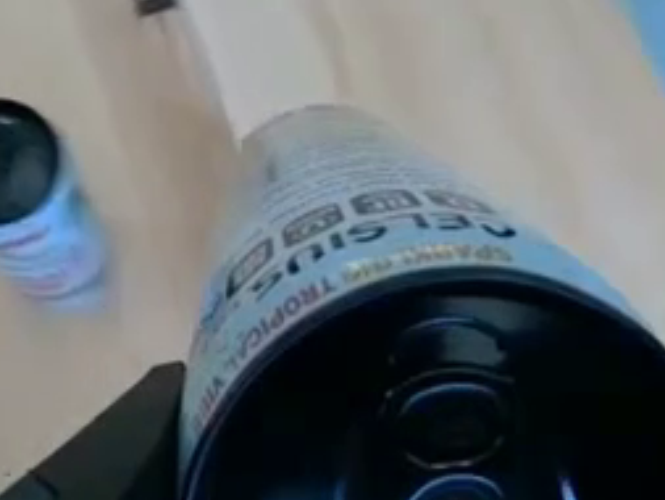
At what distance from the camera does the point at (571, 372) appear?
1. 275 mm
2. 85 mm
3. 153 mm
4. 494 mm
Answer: 2.
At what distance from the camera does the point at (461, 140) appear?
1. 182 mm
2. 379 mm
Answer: 2.
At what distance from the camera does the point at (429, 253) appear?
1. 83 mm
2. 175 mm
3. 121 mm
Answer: 1.
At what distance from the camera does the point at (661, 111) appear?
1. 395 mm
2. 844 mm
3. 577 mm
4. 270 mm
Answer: 1.
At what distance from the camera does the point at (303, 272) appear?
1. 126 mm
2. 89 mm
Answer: 2.
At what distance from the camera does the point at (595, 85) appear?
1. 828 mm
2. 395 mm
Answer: 2.
